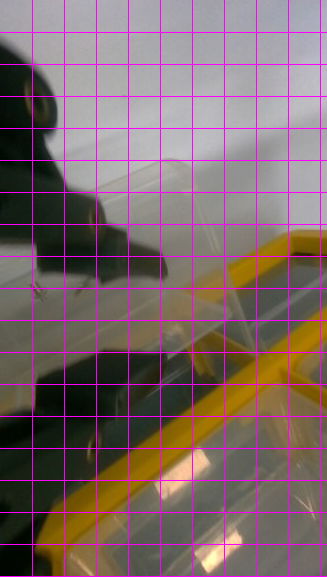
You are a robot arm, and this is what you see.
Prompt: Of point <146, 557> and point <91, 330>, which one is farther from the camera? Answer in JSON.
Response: {"result": "point <91, 330>"}

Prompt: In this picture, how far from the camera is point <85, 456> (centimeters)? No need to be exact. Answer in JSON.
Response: {"result_cm": 7}

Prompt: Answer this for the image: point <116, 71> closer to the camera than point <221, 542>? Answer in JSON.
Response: {"result": false}

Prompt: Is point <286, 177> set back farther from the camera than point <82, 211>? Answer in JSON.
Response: {"result": true}

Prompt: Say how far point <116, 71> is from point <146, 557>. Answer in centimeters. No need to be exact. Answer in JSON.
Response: {"result_cm": 26}

